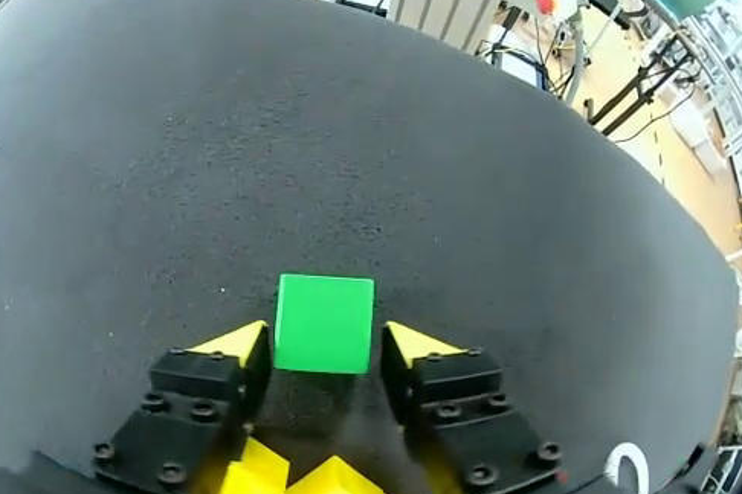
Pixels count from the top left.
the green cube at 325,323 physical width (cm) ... 3.0
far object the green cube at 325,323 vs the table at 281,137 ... table
